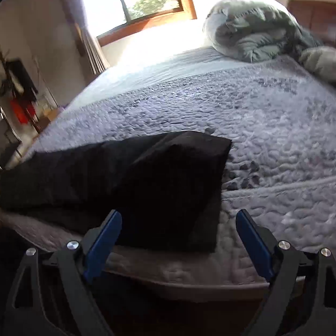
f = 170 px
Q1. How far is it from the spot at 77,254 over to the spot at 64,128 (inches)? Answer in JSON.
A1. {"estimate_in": 30.2}

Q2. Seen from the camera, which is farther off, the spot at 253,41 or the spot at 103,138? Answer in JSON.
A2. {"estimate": "spot at 253,41"}

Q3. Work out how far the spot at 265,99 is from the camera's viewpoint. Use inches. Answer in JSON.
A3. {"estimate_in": 14.8}

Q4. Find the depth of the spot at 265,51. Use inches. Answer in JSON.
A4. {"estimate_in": 24.9}

